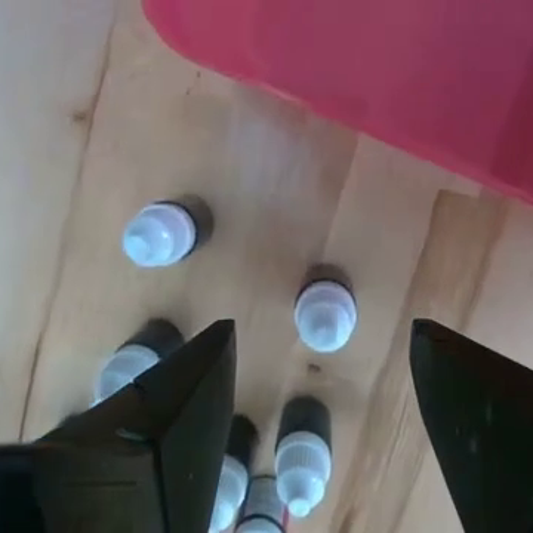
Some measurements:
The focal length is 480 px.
Prompt: how far left-right is the small bottle at 305,456 relative to the hand
Tell me briefly.
Response: Estimate: 0.5 cm to the left.

Prompt: How far ahead, along the approach direction, is the small bottle at 305,456 from the gripper fingers? Tell me briefly.
Response: 2.1 cm in the pointing direction.

Prompt: Should the gripper go up or down in the onboard camera view so it's aimed squarely at the small bottle at 305,456? Tell me briefly.
Response: Go down.

